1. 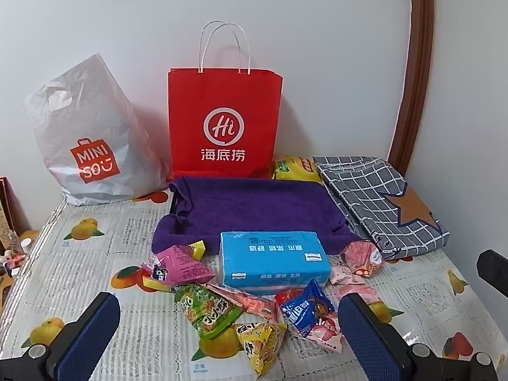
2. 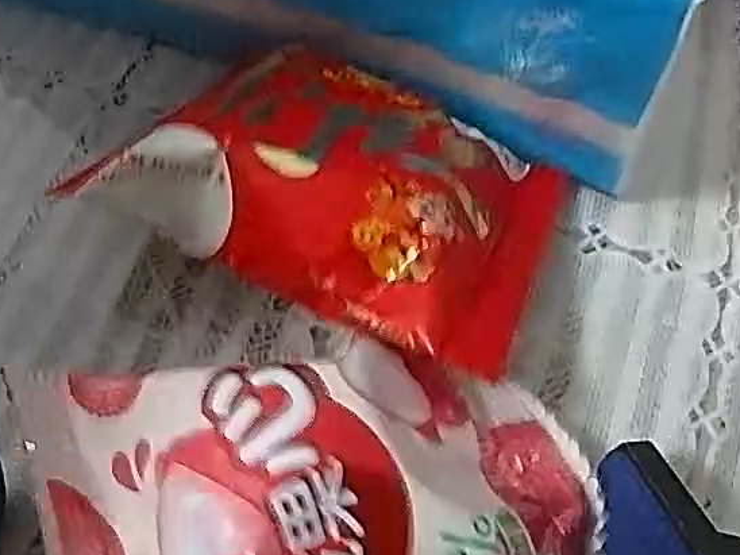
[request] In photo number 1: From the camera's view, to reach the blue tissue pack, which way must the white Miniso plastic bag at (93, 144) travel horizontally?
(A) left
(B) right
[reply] B
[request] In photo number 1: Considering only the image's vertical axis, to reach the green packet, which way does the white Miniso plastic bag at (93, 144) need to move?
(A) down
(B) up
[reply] A
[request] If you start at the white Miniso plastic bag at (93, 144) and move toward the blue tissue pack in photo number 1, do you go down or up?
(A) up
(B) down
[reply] B
